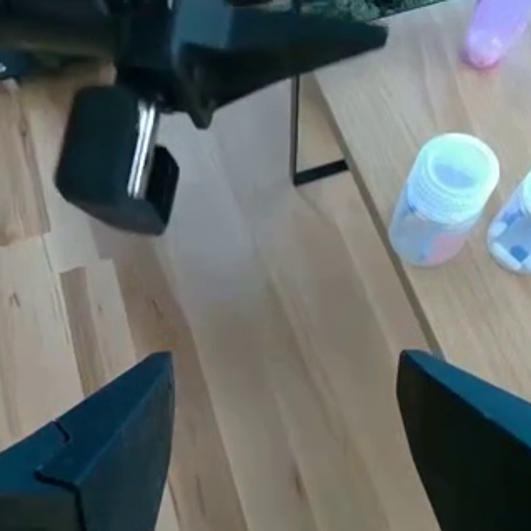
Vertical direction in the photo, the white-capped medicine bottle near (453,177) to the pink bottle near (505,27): up.
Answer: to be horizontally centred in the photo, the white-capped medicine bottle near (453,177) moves left.
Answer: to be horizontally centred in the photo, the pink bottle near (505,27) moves left.
